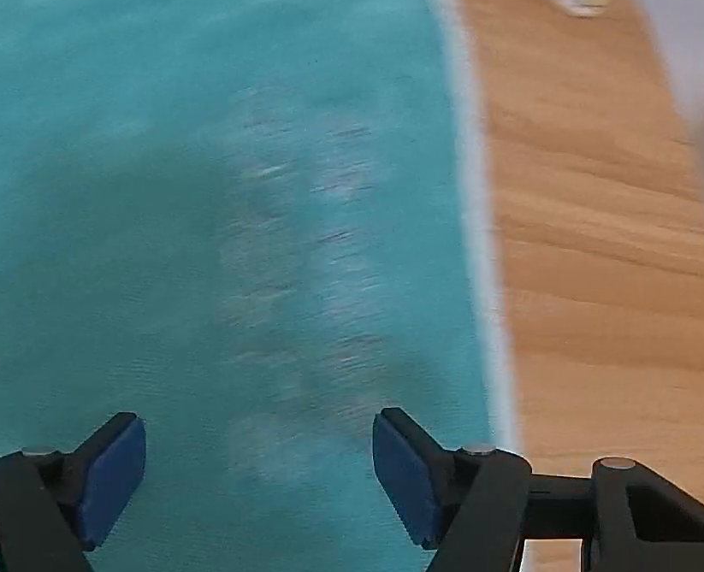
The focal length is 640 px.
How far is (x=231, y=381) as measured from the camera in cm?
18.4

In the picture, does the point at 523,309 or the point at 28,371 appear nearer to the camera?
the point at 28,371

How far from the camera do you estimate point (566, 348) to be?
23.4 cm

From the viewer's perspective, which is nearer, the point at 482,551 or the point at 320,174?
the point at 482,551

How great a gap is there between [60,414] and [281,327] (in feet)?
0.24

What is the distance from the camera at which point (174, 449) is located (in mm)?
171

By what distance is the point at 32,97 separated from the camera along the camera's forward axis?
0.20m

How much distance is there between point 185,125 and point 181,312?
0.07m

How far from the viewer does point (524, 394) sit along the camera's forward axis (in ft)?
0.72

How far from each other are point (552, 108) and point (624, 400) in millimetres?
138

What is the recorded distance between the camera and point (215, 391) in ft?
0.60

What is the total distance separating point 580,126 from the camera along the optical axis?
0.930 feet

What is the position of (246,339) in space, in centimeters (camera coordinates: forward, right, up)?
(19.0, -3.2, -1.6)

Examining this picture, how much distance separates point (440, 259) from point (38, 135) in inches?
5.77

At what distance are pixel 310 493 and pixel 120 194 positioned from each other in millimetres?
113

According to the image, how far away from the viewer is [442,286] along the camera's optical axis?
0.709ft

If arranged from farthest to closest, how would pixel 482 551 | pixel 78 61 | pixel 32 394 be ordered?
pixel 78 61
pixel 32 394
pixel 482 551

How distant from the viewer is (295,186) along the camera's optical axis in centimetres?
21.4

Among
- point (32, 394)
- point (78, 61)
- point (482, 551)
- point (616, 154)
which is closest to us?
point (482, 551)

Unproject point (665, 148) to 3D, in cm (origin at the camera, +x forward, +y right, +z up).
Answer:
(29.6, 16.5, 7.0)

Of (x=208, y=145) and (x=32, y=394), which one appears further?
(x=208, y=145)

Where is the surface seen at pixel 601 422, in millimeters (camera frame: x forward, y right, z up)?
(226, 96, -52)

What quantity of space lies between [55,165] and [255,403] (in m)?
0.10
